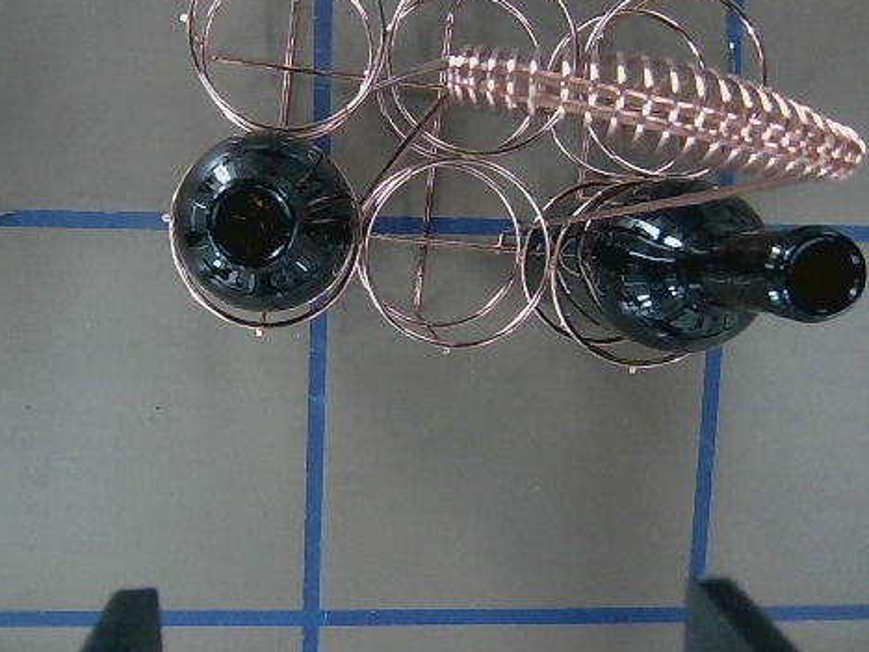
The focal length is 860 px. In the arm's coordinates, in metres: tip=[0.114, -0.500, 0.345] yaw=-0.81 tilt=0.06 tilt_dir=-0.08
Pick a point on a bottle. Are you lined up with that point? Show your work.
Bottle: pixel (676, 275)
Spot straight below the gripper: (350, 351)
Gap right in the image ≈ 0.118 m
Gap up in the image ≈ 0.050 m
Image right, in the arm's axes = (cos(yaw), sin(yaw)) = (cos(-0.81), sin(-0.81)) = (0.689, -0.724)
Image up, in the arm's axes = (-sin(yaw), cos(yaw)) = (0.724, 0.689)
Move = gap right × image right + gap up × image up = 0.118 × (0.689, -0.724) + 0.050 × (0.724, 0.689) = (0.118, -0.051) m
Goal = tip + move = (0.114, -0.500) + (0.118, -0.051) = (0.232, -0.551) m
Distance to move = √(0.118² + (-0.051)²) = 0.129 m
Lined up (within 0.02 m)? 0.129 ≥ 0.02, so no
